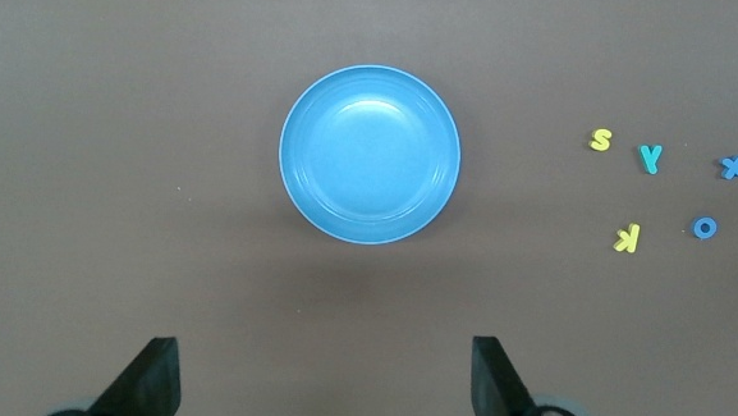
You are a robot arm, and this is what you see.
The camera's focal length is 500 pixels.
Along the gripper frame's vertical axis, how far is the round blue plate near (370, 138) from where the gripper points? I need it in cm.

up by 5

What is the depth gap between the gripper fingertips and the round blue plate near (370, 138), along the approach direction only? I need it in cm. Digits only.

40

